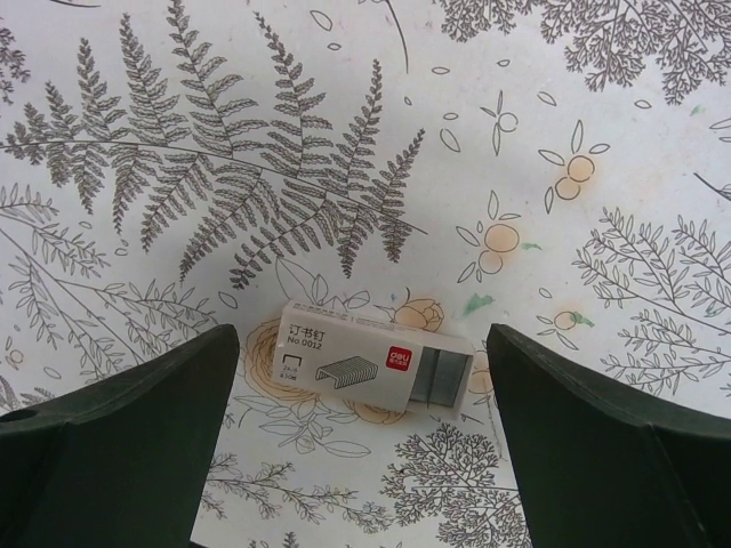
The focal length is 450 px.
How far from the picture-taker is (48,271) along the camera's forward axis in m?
0.182

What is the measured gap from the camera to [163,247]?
0.579ft

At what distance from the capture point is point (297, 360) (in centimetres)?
17.0

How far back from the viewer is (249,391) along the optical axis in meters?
0.193

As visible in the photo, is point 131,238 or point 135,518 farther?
point 131,238

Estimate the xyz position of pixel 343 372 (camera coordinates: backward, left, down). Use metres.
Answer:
(-0.170, 0.009, 0.036)

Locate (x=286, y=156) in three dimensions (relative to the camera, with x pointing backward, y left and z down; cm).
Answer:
(-16.4, 2.9, -4.5)

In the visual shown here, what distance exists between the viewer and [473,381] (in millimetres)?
187

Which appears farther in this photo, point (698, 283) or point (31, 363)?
point (31, 363)

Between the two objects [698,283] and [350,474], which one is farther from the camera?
[350,474]

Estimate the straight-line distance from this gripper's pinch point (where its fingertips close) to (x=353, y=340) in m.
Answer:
0.018

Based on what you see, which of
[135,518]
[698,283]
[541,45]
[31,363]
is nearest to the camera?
[135,518]

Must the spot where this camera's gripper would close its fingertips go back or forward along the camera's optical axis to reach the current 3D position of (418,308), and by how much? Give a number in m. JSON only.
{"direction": "forward", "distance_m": 0.029}

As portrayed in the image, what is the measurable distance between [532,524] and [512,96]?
0.132 meters

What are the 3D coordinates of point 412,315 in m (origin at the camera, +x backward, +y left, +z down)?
(-0.180, -0.019, 0.015)

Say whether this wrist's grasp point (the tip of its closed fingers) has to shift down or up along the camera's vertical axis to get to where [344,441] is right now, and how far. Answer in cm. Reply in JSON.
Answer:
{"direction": "down", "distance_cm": 5.3}

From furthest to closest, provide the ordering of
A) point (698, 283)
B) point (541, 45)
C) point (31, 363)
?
point (31, 363)
point (698, 283)
point (541, 45)

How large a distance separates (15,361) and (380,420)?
163mm

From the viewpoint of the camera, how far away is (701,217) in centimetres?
16.3

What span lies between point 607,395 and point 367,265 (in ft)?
0.339

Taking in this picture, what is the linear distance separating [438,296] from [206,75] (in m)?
0.117

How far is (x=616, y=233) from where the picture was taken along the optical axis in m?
0.166

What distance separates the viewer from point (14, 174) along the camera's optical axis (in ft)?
0.562

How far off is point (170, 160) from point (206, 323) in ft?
0.216

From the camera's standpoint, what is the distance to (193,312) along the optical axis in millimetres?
184

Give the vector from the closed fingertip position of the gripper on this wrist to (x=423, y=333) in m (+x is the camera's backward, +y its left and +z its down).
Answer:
(-0.026, -0.024, 0.002)

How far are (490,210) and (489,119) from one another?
0.032m
